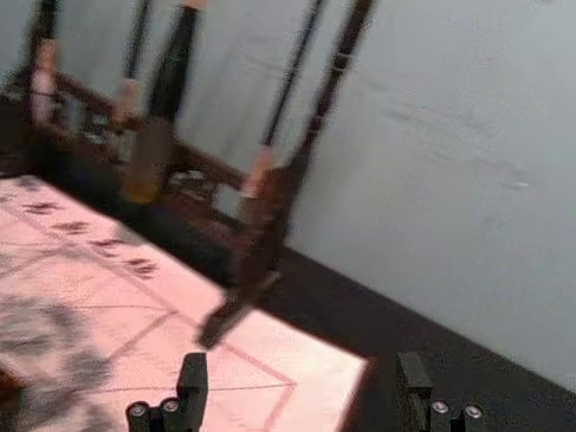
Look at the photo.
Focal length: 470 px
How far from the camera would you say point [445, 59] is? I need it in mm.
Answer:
385 mm
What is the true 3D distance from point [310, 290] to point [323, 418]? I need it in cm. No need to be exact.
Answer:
14 cm
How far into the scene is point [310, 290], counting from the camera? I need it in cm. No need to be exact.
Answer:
43 cm
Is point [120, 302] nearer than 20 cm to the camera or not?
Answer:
Nope
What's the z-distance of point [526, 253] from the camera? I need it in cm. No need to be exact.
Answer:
41 cm
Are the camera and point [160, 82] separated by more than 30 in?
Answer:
Nope
